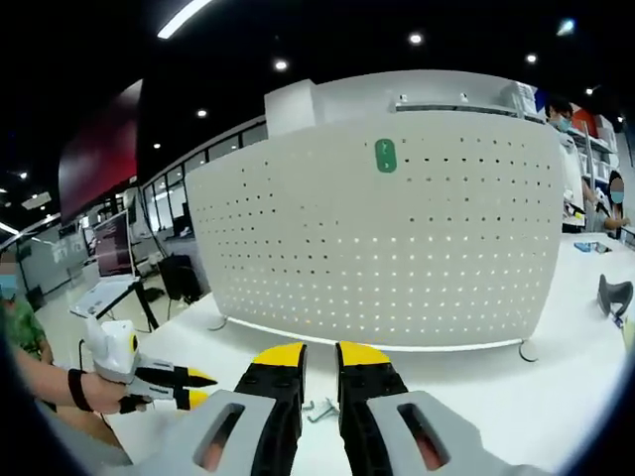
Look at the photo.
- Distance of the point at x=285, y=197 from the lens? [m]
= 0.311
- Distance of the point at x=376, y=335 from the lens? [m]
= 0.329
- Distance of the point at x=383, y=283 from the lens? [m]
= 0.295
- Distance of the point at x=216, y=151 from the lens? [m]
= 3.749
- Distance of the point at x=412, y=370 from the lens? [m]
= 0.269
